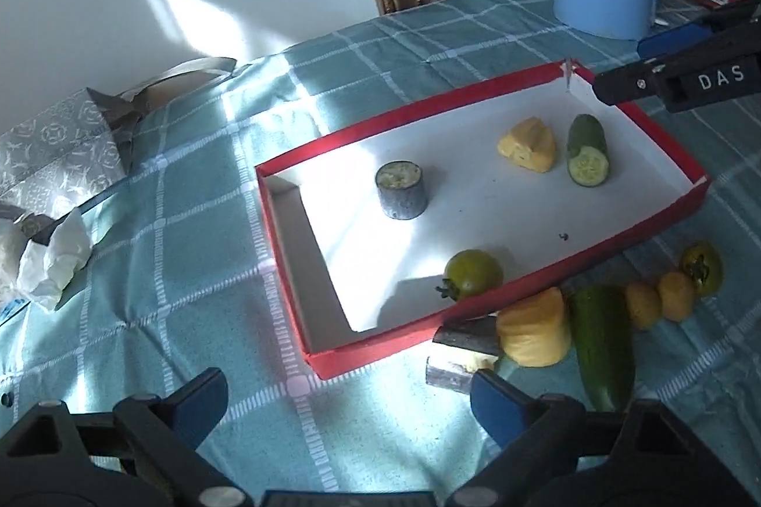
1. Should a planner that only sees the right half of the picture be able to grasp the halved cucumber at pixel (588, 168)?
Yes
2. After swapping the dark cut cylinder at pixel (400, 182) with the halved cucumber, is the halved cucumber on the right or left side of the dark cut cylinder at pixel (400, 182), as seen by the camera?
Left
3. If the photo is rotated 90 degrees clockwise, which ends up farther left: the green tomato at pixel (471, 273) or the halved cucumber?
The green tomato
